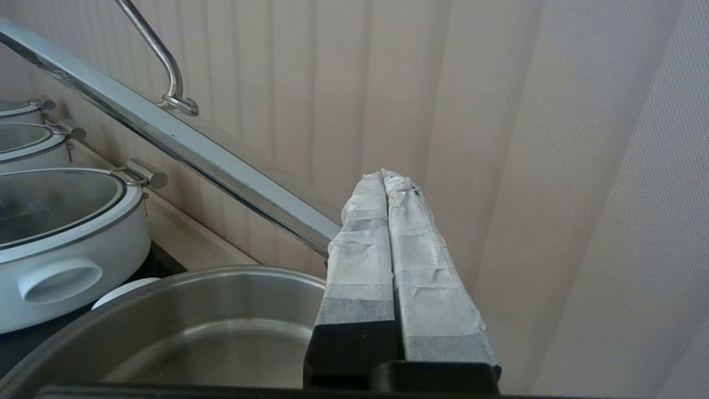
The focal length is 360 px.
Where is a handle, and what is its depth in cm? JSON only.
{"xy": [60, 279], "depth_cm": 46.4}
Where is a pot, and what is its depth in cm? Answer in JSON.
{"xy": [75, 239], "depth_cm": 47.5}
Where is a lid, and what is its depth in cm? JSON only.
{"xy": [52, 200], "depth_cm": 65.5}
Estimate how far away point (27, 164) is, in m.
0.76
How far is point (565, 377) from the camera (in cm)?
30.2
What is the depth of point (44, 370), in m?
0.31
